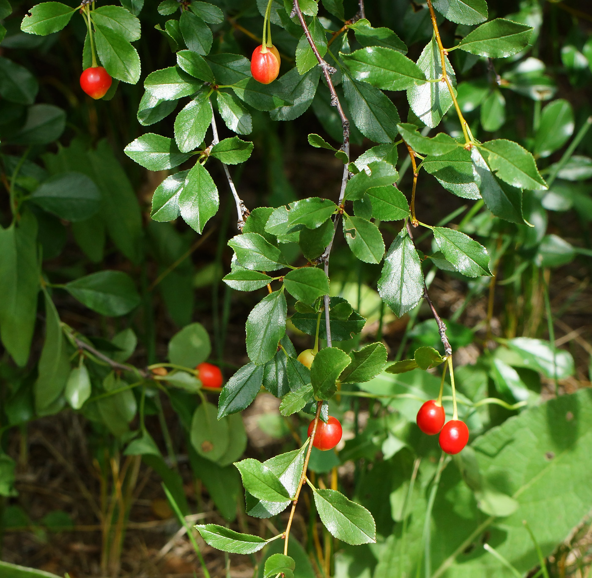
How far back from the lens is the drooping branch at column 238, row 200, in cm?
28.1
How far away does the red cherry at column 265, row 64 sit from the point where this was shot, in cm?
27.3
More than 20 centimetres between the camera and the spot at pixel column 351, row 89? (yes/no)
Yes
